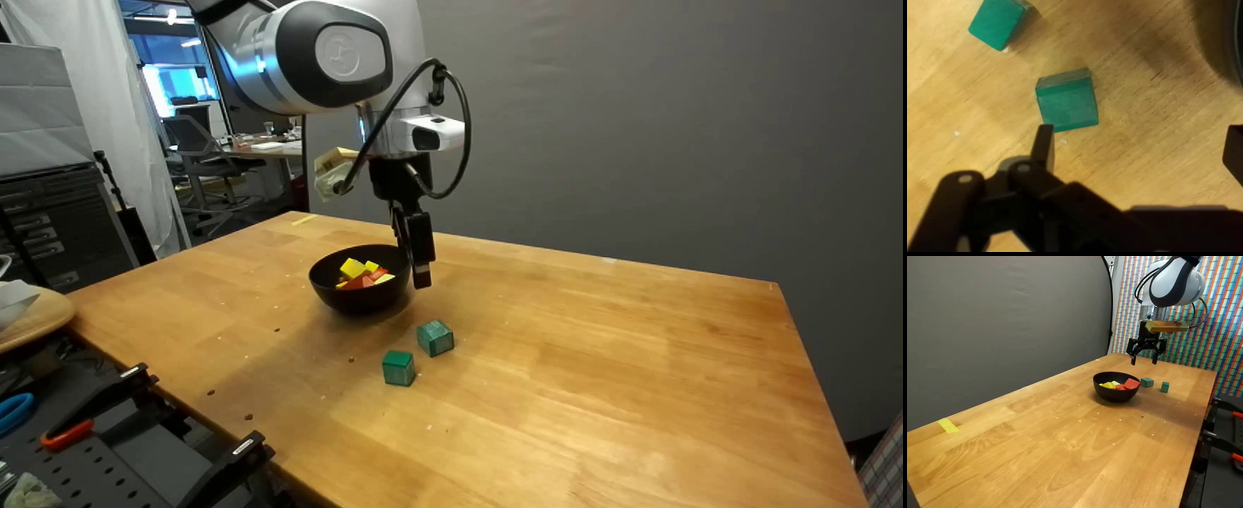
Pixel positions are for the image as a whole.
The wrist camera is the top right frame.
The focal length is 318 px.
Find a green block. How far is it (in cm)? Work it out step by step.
Pixel: (996, 19)
Edge pixels: (980, 6), (1018, 28)
Size in the image = √((1018 - 980)² + (28 - 6)²) = 44 px
Physical size ≈ 2.6 cm
Distance = focal length · physical size / size in the image = 318 · 2.6 / 44 = 18.8 cm
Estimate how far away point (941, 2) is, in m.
0.227
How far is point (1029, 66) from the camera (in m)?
0.246
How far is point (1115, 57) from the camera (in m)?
0.243
